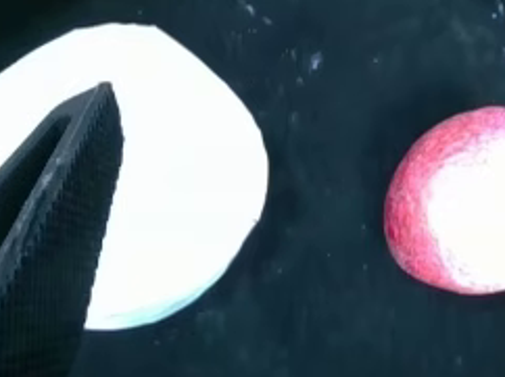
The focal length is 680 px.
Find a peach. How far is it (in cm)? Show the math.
Location: (487, 198)
Edges: (485, 107), (485, 294)
Size in the image = 294 − 107 = 187 px
Physical size ≈ 6.6 cm
Distance from the camera = focal length × physical size ÷ size in the image = 680 × 6.6 ÷ 187 = 24.0 cm
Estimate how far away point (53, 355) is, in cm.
8.7
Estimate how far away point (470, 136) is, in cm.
23.4
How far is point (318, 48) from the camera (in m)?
0.290
